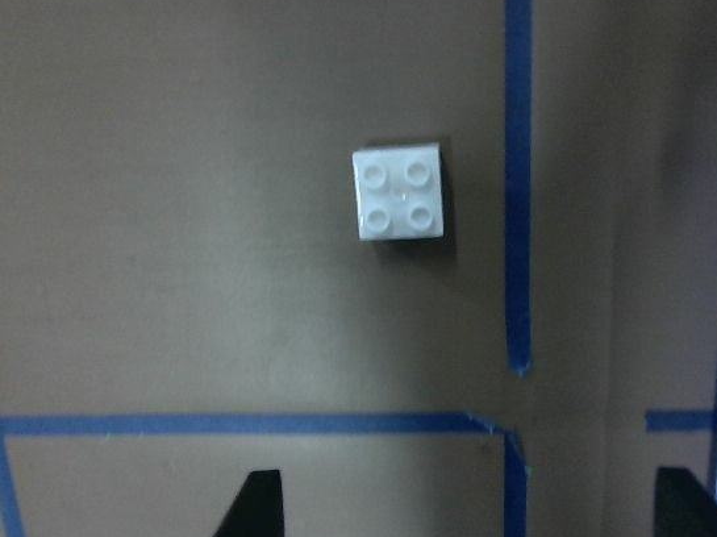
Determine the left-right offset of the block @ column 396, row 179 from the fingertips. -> My estimate is 2.3 centimeters left.
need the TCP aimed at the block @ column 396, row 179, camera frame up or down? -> Nudge it up.
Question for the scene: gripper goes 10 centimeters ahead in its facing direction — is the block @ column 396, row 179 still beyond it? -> No
